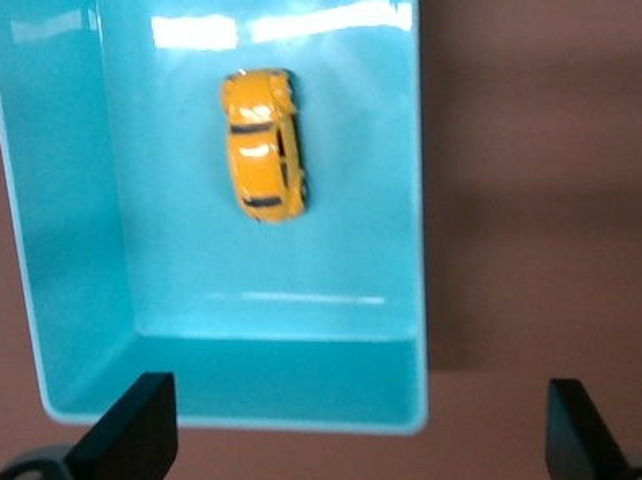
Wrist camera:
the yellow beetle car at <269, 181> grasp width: 4.6 centimetres.
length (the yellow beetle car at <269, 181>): 10.5 centimetres.
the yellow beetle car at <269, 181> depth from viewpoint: 42.5 centimetres.
